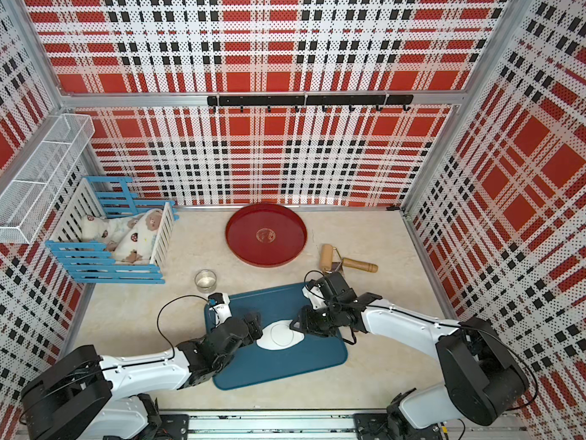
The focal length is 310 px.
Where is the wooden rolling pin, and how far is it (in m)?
(331, 261), 1.052 m
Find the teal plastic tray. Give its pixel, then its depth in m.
(208, 310), 0.947 m
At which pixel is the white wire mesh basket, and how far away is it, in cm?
(18, 212), 70.5 cm
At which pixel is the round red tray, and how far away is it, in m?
(271, 235), 1.143 m
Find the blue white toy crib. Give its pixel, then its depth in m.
(99, 233), 1.059 m
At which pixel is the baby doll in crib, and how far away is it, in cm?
(130, 238), 105.5 cm
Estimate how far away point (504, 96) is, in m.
0.81
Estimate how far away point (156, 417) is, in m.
0.66
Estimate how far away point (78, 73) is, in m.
0.87
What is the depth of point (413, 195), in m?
1.20
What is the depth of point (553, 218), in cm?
68.0
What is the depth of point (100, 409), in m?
0.43
